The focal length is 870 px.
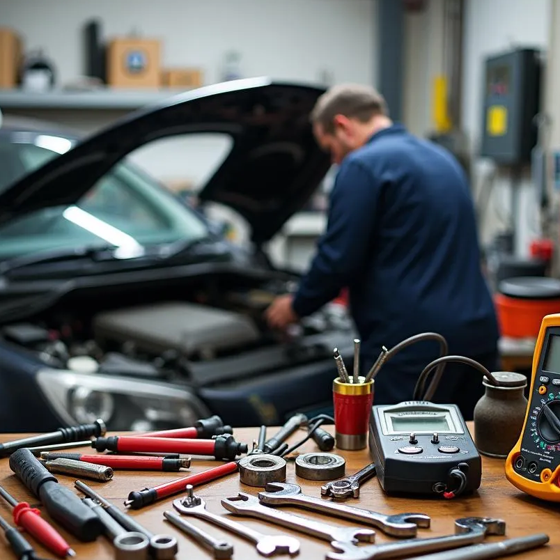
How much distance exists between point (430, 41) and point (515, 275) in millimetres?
3018

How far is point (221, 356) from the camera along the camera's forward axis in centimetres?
271

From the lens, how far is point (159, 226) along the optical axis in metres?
3.38

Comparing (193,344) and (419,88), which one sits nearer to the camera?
(193,344)

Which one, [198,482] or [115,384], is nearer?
[198,482]

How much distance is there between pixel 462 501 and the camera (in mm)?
1266

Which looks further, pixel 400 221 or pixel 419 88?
pixel 419 88

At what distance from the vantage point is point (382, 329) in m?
2.44

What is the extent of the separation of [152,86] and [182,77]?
236 mm

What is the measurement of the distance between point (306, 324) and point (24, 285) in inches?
38.3

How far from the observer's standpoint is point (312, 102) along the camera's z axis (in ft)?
9.09

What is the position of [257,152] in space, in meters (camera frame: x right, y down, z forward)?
(-0.08, -0.45, 3.06)

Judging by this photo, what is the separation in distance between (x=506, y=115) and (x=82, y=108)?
303 centimetres

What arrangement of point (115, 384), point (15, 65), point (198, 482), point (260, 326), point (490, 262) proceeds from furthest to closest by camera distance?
point (15, 65) > point (490, 262) > point (260, 326) > point (115, 384) > point (198, 482)

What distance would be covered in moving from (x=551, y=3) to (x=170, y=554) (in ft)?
12.5

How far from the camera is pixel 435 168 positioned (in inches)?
98.8

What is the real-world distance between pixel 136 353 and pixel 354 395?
1373 millimetres

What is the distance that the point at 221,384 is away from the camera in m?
2.40

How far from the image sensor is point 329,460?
4.57 ft

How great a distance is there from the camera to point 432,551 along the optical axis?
110 cm

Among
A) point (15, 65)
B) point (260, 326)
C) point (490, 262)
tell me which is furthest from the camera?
point (15, 65)

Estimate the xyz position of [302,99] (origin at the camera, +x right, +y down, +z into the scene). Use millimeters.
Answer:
(70, -563, 2724)

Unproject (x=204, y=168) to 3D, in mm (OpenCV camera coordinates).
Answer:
(-580, -852, 6683)
